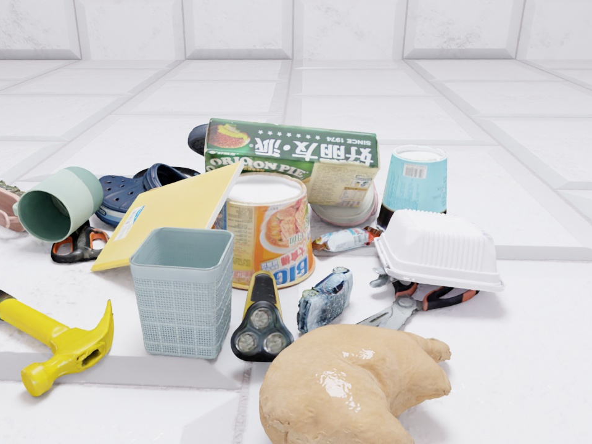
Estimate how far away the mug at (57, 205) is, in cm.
82.1
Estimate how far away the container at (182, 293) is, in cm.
58.6
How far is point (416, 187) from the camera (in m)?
0.79
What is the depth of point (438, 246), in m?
0.68
